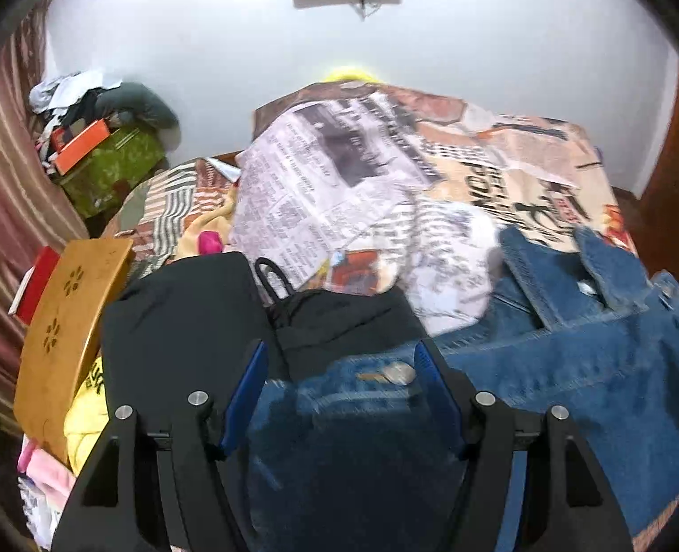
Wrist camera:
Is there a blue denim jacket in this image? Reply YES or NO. YES
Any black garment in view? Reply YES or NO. YES
